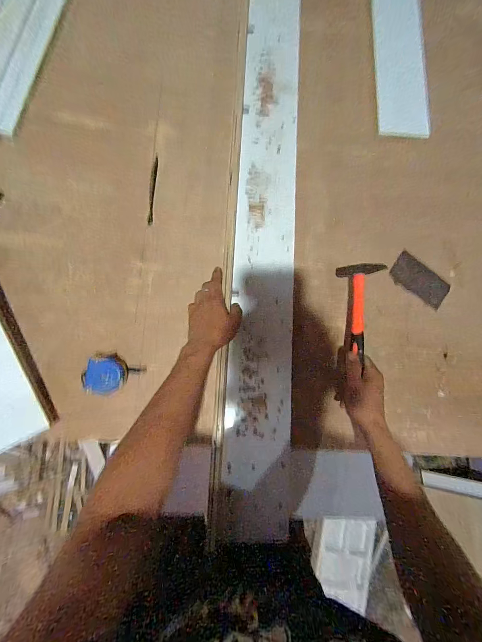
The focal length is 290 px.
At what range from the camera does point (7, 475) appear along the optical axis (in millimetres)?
1263

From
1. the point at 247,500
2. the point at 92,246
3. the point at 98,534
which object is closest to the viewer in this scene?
the point at 98,534

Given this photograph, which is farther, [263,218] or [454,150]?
[454,150]

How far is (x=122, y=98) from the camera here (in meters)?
0.635

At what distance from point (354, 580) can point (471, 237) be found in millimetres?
1294

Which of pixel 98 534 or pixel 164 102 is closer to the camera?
pixel 98 534

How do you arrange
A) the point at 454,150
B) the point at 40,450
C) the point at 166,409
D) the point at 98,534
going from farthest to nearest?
the point at 40,450 → the point at 454,150 → the point at 166,409 → the point at 98,534

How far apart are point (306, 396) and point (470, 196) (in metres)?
0.604

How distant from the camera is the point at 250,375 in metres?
0.557

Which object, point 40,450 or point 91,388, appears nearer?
point 91,388

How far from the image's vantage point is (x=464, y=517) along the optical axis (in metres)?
1.115

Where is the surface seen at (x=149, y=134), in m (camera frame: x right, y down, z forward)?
(-0.199, -0.407, 0.625)

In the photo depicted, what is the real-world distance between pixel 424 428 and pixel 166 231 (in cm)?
65.7

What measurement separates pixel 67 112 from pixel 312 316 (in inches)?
26.62

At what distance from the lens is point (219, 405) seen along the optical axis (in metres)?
0.516

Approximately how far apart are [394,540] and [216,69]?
3.118 feet

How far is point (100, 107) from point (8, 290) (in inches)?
17.08

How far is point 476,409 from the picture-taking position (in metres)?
0.585

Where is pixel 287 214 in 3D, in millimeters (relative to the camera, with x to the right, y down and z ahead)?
(99, -223, 595)

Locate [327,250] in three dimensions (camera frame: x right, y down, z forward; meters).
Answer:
(0.189, -0.154, 0.618)

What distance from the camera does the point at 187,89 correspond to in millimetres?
647

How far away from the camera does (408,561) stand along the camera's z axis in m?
0.387

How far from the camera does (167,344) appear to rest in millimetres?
575
